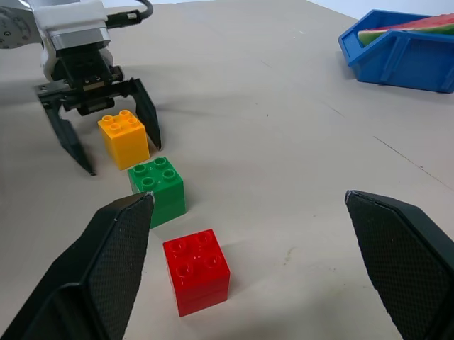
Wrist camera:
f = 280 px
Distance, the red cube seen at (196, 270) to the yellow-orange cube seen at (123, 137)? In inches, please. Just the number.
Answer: 5.2
